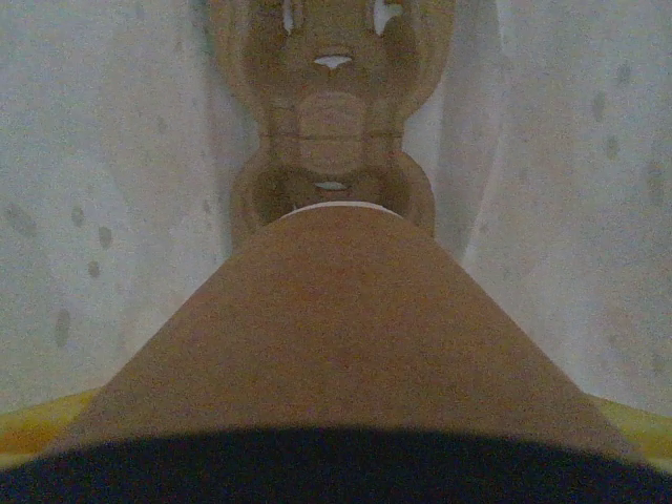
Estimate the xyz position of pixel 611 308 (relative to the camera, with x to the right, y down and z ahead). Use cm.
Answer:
(19.5, 4.0, 28.8)

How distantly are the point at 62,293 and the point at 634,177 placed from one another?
38.0 centimetres

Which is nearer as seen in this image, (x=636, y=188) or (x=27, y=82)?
(x=27, y=82)

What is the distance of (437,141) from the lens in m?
0.241

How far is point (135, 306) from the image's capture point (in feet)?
0.933

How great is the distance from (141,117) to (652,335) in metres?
0.375

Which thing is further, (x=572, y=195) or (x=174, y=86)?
(x=572, y=195)

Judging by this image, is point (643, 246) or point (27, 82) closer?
point (27, 82)

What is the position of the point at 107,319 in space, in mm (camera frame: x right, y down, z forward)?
(-159, 48, 288)

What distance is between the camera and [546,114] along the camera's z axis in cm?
23.7

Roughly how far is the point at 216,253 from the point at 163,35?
128 millimetres

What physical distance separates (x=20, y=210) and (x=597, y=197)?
36.4 cm

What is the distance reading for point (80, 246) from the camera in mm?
268

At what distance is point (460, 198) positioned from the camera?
0.256 m

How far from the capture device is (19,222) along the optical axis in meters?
0.261

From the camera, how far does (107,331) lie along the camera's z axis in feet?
0.951

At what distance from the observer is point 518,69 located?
0.227 metres

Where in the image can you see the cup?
(336,347)
